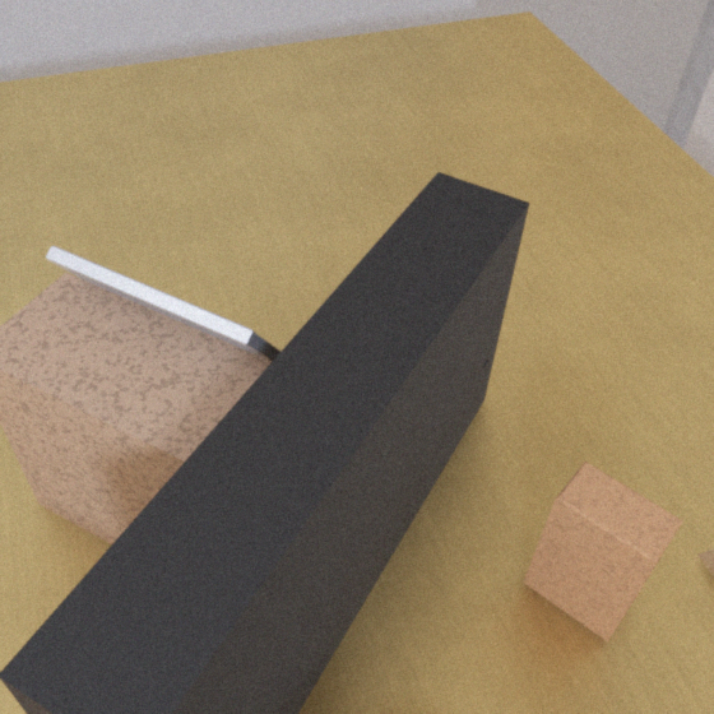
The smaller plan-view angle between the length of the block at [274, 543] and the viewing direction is 27°.
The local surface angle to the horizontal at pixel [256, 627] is 90°.
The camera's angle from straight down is 43°.
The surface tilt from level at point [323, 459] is 0°.
